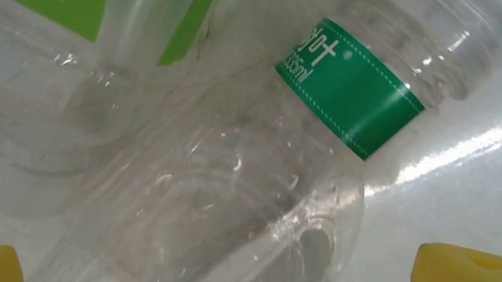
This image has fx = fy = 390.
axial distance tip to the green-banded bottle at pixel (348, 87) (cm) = 1.5
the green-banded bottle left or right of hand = right
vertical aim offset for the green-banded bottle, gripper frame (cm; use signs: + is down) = -4.0
